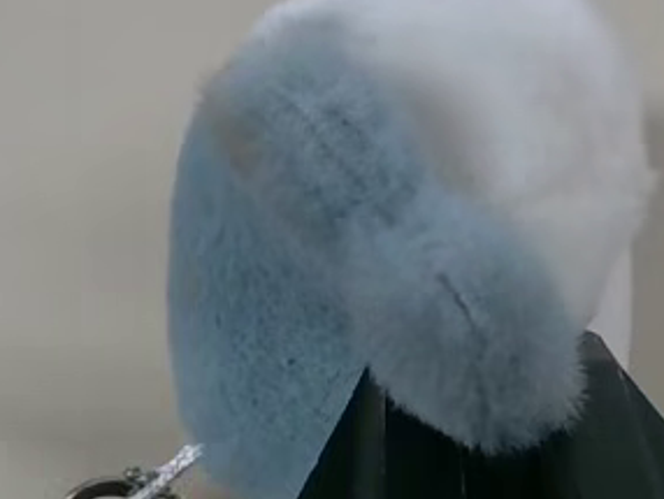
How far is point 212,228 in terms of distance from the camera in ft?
0.322

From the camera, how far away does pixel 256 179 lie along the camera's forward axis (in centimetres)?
8.2

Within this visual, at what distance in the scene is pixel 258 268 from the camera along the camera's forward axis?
9.4 centimetres

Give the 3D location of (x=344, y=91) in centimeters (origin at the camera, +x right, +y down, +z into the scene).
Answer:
(0.1, -1.3, 7.7)

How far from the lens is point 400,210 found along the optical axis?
0.072m

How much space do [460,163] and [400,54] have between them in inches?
0.47

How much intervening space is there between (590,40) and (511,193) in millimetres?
27

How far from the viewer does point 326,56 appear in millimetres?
79

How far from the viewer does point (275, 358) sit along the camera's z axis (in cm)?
9.9

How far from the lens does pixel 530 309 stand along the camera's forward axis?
0.068 metres

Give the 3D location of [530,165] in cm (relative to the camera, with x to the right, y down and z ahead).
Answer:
(1.7, -0.7, 7.9)

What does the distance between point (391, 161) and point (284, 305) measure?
2.5 centimetres

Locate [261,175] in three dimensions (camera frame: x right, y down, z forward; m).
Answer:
(-0.006, -0.007, 0.081)

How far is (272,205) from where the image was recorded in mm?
82

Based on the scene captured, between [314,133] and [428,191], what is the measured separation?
0.43 inches

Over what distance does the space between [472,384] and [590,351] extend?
13 mm

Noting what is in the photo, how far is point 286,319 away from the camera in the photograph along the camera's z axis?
9.4cm
